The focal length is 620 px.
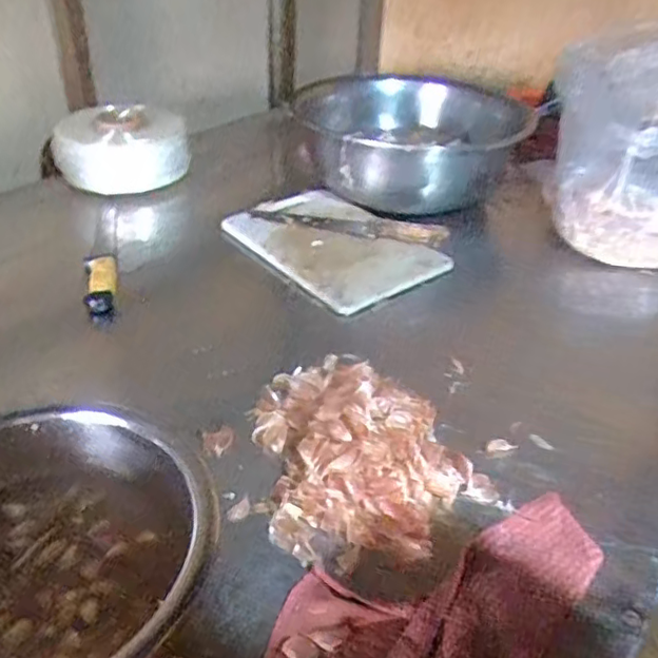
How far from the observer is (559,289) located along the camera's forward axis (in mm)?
1004

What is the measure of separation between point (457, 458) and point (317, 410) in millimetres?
157

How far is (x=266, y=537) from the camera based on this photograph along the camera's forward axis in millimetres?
584

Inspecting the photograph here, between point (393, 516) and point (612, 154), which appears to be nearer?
point (393, 516)

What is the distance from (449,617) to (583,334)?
0.618 metres

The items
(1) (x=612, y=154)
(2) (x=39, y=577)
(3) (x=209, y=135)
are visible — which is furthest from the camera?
(3) (x=209, y=135)

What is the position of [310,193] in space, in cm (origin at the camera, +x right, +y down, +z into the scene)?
(-3.4, -24.9, 116.1)

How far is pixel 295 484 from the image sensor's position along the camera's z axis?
63.1cm

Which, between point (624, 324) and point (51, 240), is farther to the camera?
point (51, 240)

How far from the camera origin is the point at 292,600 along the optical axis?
531 millimetres

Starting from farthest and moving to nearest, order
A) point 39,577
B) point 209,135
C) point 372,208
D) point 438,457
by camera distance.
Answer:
1. point 209,135
2. point 372,208
3. point 438,457
4. point 39,577

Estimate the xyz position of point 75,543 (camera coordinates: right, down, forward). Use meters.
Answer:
(-0.223, 0.189, 0.538)

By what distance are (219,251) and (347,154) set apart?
0.267 m

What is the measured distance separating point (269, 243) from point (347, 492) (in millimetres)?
512

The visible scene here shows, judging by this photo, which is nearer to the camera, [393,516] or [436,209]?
[393,516]

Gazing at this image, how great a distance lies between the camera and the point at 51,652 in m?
0.456

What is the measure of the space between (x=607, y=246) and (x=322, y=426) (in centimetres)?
62.3

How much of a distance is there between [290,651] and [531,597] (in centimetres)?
21.5

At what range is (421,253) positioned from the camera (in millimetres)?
985

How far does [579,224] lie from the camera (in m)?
1.038

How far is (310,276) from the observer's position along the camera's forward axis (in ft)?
3.136

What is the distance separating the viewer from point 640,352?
101.1 cm

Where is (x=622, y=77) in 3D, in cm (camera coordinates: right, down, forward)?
(46.7, -40.0, 102.4)
